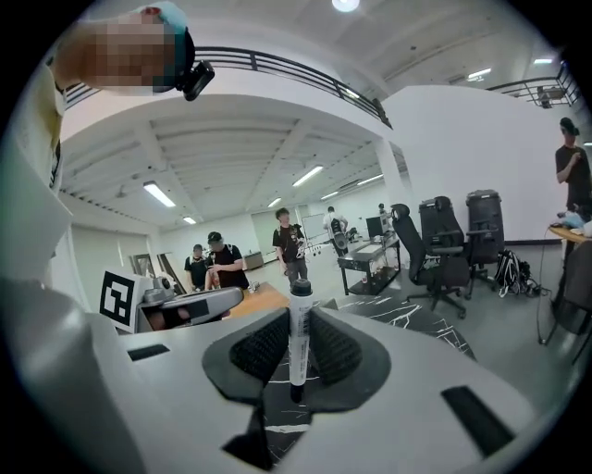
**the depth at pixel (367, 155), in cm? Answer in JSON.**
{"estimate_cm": 339.3}

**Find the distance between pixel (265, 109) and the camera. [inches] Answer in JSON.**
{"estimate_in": 47.6}

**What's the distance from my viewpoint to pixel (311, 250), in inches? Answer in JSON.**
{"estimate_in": 180.2}

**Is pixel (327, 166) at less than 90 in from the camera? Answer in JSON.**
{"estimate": false}

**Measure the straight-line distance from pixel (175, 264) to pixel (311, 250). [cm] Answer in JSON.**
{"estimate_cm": 518.1}

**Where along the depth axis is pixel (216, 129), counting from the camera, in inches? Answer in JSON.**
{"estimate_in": 55.4}

